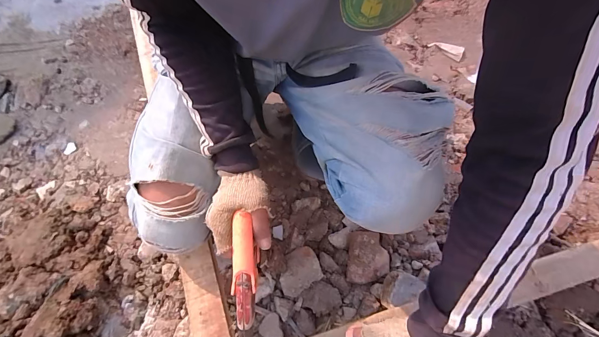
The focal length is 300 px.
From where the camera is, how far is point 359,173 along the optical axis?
0.302 m

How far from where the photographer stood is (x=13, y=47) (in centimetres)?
88.8

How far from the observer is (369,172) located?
29.6 cm

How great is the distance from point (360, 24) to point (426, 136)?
13.0 centimetres

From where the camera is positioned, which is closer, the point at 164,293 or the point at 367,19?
the point at 367,19

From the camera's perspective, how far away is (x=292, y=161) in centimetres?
71.4

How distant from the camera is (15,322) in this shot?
0.551 metres

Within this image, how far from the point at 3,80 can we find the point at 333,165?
1009mm

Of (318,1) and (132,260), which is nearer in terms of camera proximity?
(318,1)

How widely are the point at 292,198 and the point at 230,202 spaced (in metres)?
0.281

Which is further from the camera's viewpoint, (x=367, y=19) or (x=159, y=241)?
(x=159, y=241)

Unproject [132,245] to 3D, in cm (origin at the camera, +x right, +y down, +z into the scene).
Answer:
(-35.2, 16.1, 62.9)

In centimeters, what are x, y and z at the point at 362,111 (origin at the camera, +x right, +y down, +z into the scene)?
(7.2, -6.5, 34.0)

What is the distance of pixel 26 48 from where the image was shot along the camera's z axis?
882 millimetres

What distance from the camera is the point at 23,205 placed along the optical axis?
27.01 inches

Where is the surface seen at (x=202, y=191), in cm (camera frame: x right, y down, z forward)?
(-14.4, 3.4, 44.5)

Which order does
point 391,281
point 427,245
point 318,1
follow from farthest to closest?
point 427,245 > point 391,281 > point 318,1

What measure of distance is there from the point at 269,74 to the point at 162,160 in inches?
7.95

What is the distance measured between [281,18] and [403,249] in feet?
1.634

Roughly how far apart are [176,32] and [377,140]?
0.268 meters

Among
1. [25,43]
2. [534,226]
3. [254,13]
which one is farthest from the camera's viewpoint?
[25,43]

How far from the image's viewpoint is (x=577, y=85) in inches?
7.16

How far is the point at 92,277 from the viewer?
0.580 m
